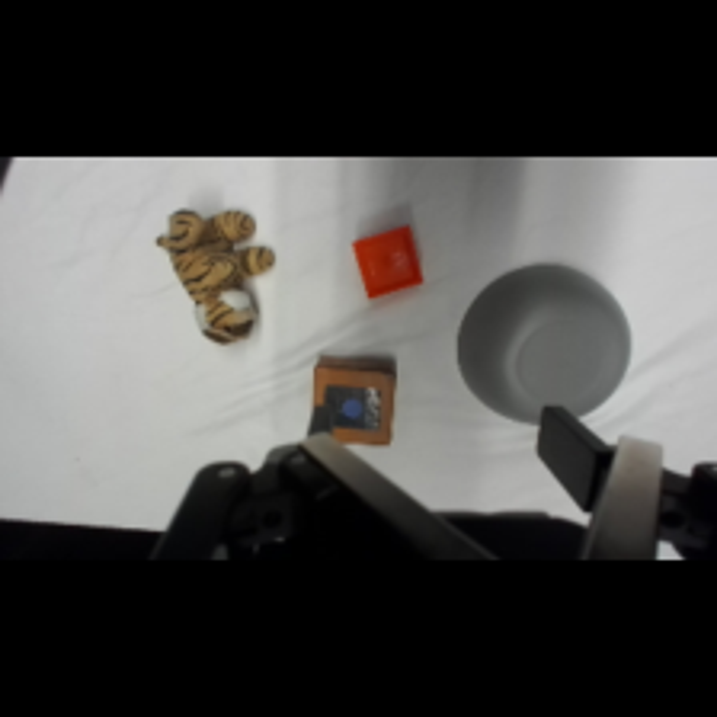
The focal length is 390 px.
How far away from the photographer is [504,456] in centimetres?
47.0

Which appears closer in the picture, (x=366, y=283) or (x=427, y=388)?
(x=366, y=283)

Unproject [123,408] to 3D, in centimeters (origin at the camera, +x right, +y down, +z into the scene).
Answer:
(-29.9, 5.7, 48.9)

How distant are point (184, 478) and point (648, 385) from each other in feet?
1.890

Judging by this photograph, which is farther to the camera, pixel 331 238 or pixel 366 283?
pixel 331 238

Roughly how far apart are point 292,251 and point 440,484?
333 mm

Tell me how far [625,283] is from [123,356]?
57.6cm

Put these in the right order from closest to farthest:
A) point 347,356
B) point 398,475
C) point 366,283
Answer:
point 366,283 → point 347,356 → point 398,475

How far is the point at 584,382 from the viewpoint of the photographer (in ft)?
1.221

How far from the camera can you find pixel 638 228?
1.293 feet

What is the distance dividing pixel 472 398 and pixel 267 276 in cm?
27.3

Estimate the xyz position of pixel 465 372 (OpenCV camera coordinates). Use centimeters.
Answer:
(11.5, 1.0, 42.2)

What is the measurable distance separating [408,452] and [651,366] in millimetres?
289

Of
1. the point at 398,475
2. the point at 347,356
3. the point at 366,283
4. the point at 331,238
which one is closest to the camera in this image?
the point at 366,283

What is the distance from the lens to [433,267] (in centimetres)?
41.7

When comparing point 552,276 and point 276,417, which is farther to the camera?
point 276,417

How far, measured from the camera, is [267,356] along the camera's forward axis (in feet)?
1.500

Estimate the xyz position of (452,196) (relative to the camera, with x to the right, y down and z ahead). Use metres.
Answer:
(0.095, -0.172, 0.397)

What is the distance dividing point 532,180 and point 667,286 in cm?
18.2

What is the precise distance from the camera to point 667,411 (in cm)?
44.2

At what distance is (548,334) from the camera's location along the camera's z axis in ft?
1.195

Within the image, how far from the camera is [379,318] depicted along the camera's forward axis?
43.6 cm

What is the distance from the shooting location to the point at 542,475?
1.553ft
